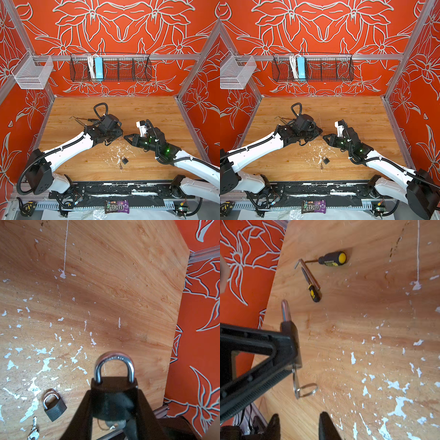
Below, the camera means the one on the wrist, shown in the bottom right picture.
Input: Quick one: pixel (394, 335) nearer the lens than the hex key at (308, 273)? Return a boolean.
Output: true
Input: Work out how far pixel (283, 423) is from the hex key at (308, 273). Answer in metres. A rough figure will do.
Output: approx. 0.39 metres
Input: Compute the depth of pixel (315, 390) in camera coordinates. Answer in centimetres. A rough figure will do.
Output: approx. 34 centimetres
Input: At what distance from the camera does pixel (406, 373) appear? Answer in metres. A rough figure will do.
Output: approx. 0.24 metres
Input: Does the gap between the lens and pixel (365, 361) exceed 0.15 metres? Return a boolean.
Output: true
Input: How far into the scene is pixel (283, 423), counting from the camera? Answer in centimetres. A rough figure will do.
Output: approx. 40 centimetres
